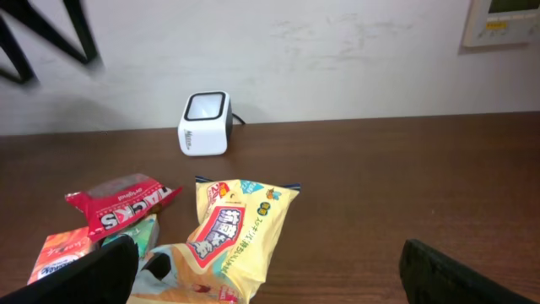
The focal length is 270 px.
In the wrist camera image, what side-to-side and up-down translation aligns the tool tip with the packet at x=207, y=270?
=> left: 2.2 inches; down: 5.1 inches
